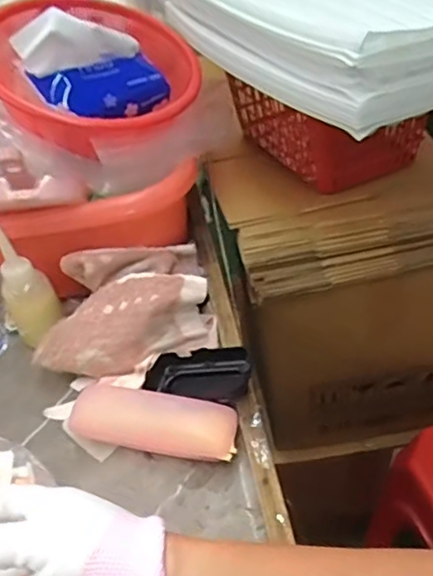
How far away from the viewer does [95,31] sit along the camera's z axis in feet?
2.132

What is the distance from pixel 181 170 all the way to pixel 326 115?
21.4cm

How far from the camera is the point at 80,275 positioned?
2.103 ft

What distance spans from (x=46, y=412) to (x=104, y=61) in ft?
1.251

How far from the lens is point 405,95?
47.6cm

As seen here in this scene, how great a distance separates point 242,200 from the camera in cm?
70.6

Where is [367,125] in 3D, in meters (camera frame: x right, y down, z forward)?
(0.124, -0.132, 0.475)

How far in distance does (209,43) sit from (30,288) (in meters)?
0.330

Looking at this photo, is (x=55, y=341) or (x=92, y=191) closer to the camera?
(x=55, y=341)

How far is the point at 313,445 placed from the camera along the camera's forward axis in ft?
2.830

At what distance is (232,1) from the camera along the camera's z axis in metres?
0.602

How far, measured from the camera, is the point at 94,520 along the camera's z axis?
305mm

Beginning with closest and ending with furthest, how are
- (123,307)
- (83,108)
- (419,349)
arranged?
(123,307)
(83,108)
(419,349)

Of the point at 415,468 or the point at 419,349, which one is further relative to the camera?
the point at 419,349

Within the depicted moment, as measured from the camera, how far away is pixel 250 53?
1.933 ft

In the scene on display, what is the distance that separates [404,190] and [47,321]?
0.426m

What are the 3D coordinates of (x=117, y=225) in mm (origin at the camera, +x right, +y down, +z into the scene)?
(-108, -66, 660)

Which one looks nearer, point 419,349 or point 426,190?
point 426,190

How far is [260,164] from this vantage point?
2.442 ft

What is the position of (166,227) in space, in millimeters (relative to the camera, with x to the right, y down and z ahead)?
(-57, -69, 691)

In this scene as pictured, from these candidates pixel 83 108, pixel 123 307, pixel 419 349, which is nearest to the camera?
pixel 123 307

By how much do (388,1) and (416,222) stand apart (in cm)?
22.5

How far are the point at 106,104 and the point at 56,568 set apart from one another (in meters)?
0.502
